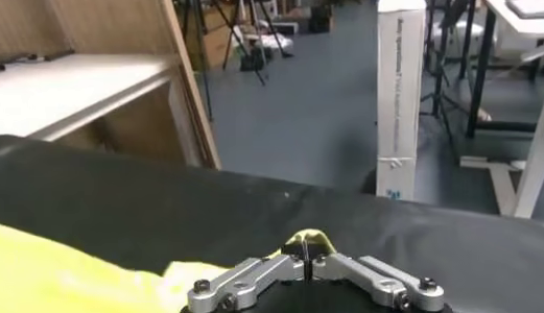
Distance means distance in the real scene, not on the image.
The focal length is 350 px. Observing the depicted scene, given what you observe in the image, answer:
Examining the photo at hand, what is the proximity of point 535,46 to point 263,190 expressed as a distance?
10.904ft

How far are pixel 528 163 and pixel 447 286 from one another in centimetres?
111.8

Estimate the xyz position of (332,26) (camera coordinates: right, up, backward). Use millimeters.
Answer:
(868, 1851, -4921)

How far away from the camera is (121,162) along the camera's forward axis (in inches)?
20.82

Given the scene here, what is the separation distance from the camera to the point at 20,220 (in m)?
0.436

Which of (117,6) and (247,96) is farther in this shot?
(247,96)

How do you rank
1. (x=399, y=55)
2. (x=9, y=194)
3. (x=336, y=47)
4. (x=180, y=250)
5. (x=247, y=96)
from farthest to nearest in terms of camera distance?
(x=336, y=47)
(x=247, y=96)
(x=399, y=55)
(x=9, y=194)
(x=180, y=250)

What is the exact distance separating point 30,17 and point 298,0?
202.90 inches

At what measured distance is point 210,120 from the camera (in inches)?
104.84

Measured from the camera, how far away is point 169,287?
29.1cm

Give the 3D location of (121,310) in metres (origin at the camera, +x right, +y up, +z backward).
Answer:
(-0.127, -0.130, -0.290)

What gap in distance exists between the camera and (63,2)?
1464mm

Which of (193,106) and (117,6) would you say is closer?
(193,106)

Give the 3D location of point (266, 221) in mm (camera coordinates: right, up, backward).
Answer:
(-5, -70, -370)

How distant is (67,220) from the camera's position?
1.383 feet

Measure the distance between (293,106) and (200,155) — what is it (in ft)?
5.057

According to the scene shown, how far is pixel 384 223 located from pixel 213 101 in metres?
2.787

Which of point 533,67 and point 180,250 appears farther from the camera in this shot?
point 533,67

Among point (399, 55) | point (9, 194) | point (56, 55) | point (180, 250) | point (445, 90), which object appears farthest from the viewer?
point (445, 90)

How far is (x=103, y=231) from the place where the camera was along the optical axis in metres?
0.396

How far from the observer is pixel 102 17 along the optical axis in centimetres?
144.5

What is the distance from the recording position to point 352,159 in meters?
1.940

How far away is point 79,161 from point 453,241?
0.535m
